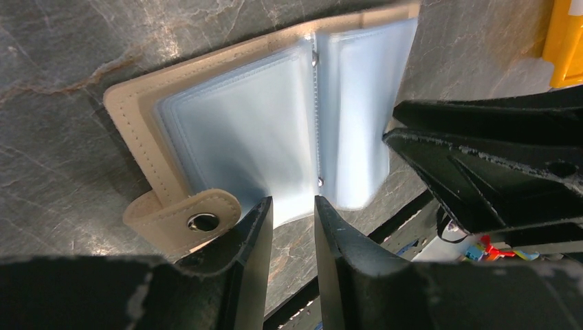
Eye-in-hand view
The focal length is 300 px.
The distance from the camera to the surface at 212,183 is 12.6 cm.
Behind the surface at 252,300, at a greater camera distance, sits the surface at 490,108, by 7.9 cm.
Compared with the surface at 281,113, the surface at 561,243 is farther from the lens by 2.2 cm.
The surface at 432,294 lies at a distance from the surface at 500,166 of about 14.6 cm.
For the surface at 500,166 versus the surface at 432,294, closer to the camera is the surface at 432,294.
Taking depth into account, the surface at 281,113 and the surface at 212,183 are 4.2 cm apart.
